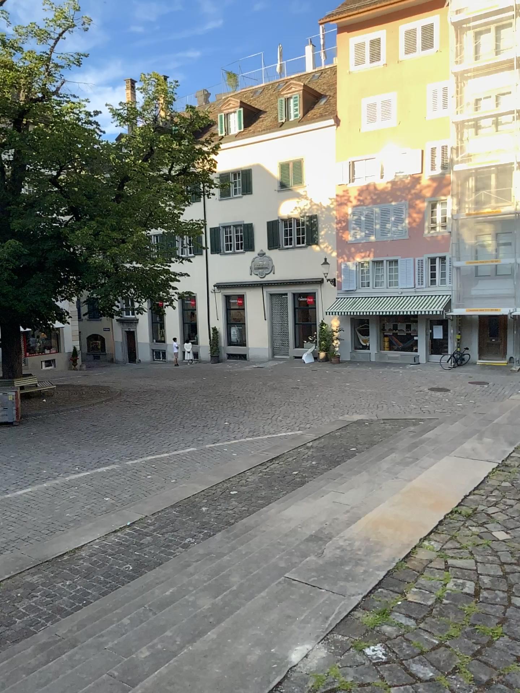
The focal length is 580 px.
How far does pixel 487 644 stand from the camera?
199 centimetres

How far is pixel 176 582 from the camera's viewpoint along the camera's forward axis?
3.37 metres

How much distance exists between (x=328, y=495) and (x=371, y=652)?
2427 mm

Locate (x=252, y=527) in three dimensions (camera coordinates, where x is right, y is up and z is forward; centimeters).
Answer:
(-5, -137, 419)

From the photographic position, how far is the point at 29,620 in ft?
12.8

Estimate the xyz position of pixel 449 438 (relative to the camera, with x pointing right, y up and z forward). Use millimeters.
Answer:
(1505, -787, 4551)

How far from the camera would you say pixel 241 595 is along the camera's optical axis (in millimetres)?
2500

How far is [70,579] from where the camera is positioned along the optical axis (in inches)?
188

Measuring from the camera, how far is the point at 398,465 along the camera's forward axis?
4.38 metres

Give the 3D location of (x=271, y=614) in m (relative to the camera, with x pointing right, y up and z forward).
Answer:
(0.05, -1.04, 2.17)

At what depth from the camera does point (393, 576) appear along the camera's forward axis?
2.43 m

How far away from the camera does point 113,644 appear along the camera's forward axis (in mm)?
2488

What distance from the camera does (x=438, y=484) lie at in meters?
3.40

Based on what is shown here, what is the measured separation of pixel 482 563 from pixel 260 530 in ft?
5.60
